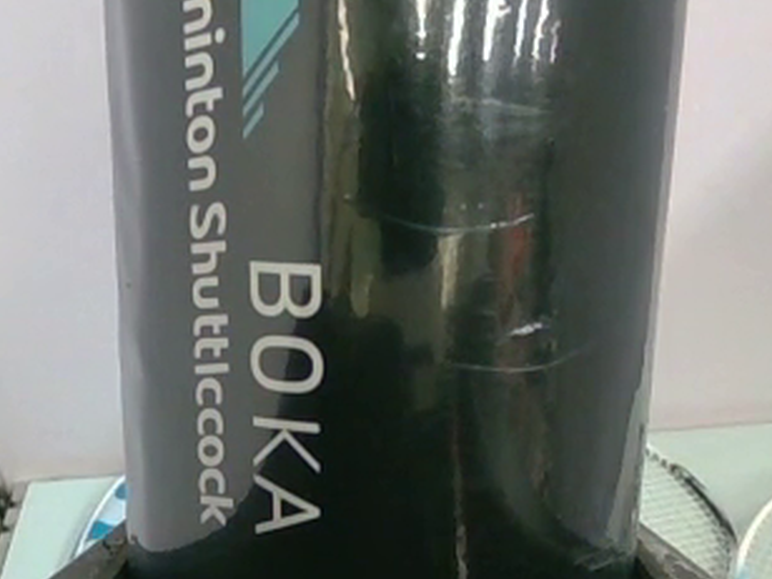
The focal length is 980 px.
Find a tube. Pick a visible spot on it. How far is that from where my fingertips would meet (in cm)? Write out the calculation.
Where the fingertips would meet: at (390, 542), depth ≈ 14.9 cm
Tube: at (397, 31), depth ≈ 8.7 cm
Ahead = object depth - fingertip depth = 8.7 - 14.9 = -6.2 cm
Right of the fingertips ≈ 0.1 cm
Down from the fingertips ≈ -5.3 cm
Straight-line distance = √(ahead² + right² + down²) = √((-6.2)² + 0.1² + (-5.3)²) = 8.2 cm
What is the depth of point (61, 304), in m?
0.739
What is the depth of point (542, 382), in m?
0.099
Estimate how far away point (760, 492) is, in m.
0.788
